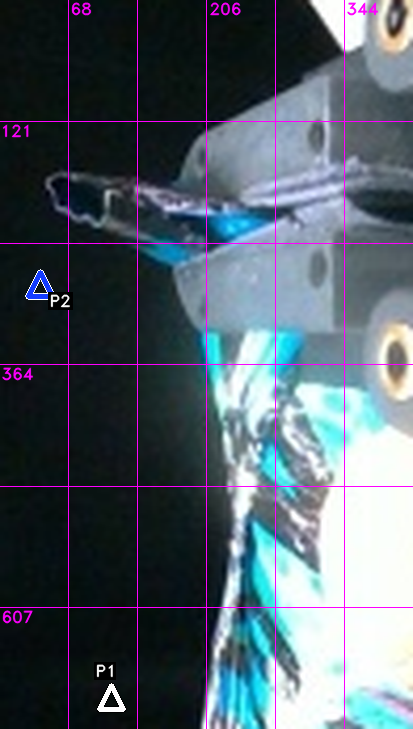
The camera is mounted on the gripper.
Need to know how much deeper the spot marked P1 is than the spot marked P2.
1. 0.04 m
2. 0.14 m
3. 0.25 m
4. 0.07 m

3

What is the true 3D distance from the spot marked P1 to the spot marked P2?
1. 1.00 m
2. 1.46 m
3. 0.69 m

3

